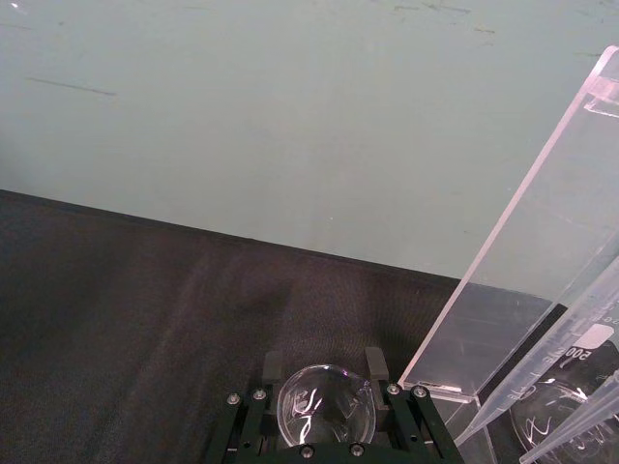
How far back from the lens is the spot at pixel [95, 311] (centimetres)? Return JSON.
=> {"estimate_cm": 22.4}
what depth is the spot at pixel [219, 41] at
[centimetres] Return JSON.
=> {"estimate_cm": 46.5}
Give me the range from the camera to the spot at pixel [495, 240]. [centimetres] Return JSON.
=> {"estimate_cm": 16.2}
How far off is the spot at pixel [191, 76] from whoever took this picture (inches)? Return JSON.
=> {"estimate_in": 19.5}
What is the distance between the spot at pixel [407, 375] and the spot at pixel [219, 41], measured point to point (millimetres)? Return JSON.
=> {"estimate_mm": 437}
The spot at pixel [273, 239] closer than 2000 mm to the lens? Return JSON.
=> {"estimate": true}
